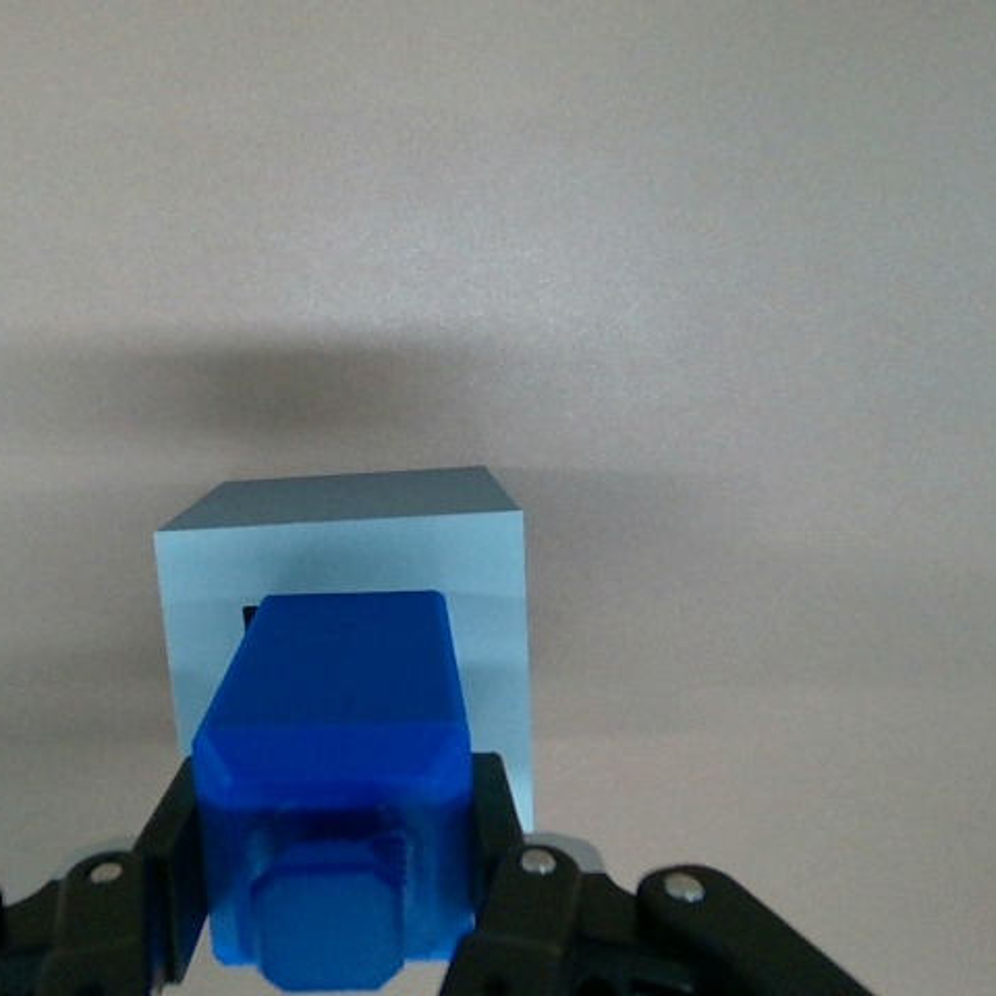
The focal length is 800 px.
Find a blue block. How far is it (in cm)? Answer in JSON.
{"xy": [333, 756], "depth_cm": 12.9}
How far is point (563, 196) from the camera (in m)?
0.259
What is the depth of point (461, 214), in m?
0.259
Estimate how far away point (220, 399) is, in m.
0.268
